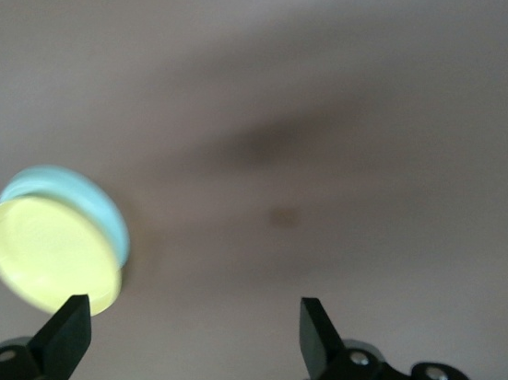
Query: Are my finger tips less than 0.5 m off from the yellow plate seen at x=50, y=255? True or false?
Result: True
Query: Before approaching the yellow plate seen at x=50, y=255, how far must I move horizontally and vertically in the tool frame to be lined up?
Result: Left: 0.207 m, down: 0.078 m
